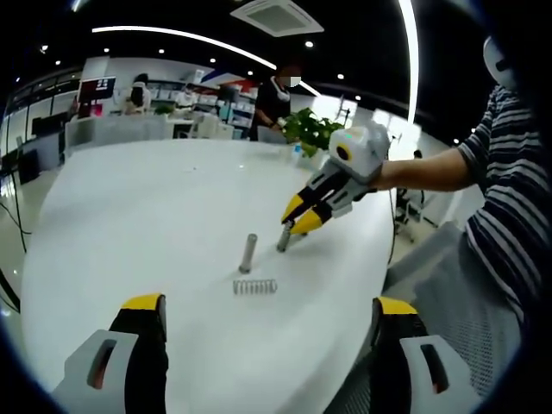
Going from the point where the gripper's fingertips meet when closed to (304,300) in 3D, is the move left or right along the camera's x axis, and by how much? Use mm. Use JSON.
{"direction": "right", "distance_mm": 36}

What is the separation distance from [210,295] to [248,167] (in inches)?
22.33

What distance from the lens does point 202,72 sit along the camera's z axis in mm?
3532

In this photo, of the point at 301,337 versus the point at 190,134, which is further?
the point at 190,134

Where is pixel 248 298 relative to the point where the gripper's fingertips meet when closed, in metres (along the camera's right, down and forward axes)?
(-0.033, 0.042, 0.084)

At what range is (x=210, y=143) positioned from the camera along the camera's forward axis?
994mm

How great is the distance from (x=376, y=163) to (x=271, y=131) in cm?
141.4

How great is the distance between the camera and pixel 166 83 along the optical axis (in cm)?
302.3

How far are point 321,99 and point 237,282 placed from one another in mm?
5671

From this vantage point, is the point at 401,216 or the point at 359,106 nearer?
the point at 401,216

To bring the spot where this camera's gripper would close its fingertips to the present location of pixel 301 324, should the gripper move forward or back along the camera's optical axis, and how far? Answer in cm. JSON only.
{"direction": "forward", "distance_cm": 6.6}

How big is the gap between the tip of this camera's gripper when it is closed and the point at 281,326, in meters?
0.090

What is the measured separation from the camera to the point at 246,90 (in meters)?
4.436

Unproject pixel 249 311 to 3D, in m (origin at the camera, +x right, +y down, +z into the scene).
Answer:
(-0.027, 0.110, 0.184)

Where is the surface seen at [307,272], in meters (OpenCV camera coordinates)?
(0.051, 0.088, 0.265)

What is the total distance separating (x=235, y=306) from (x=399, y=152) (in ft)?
16.188

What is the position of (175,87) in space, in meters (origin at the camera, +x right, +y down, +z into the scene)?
(-2.448, -3.142, 3.250)

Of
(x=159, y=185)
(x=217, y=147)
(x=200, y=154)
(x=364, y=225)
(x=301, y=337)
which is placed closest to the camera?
(x=301, y=337)

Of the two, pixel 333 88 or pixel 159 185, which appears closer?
pixel 159 185

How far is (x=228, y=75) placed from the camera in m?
4.012

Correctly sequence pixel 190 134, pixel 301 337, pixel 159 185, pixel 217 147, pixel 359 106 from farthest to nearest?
pixel 359 106, pixel 190 134, pixel 217 147, pixel 159 185, pixel 301 337

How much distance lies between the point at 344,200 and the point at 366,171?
53 mm

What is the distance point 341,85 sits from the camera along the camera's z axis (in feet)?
12.215

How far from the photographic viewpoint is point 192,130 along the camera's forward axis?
2.397 metres

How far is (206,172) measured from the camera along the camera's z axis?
535 mm

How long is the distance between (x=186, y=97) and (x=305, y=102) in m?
3.425

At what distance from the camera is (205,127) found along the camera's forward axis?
2.424m
